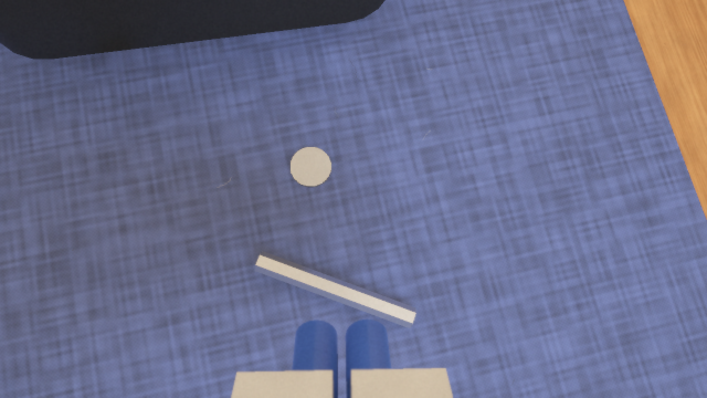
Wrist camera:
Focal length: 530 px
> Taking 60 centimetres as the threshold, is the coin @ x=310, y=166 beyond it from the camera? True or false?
false
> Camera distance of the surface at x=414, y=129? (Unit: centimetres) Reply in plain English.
I'd say 26.5 centimetres.
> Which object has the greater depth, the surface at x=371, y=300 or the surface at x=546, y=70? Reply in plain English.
the surface at x=546, y=70
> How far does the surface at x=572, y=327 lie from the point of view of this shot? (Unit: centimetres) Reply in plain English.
It's about 24.8 centimetres away.
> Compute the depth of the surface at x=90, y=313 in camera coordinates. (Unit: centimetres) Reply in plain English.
Looks like 23.7 centimetres.
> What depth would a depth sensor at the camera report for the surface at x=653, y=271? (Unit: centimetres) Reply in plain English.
I'd estimate 25.6 centimetres.
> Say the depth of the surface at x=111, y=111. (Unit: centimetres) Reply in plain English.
Its depth is about 25.8 centimetres.
